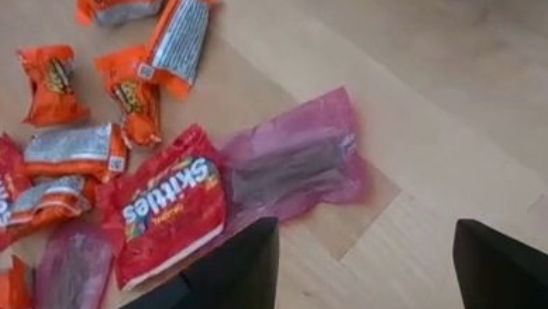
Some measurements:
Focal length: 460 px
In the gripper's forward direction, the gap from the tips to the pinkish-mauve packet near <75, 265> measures 5.3 inches.
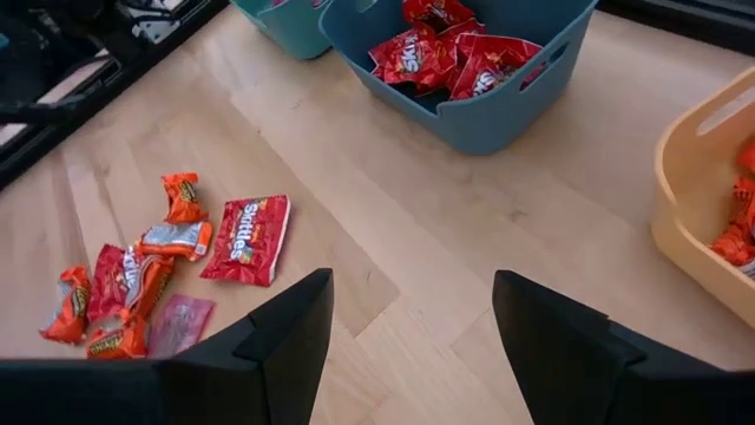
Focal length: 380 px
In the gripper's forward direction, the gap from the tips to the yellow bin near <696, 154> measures 4.6 inches.
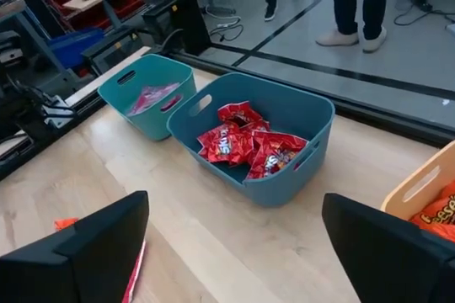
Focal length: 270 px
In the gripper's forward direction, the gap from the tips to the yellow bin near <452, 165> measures 5.0 inches.
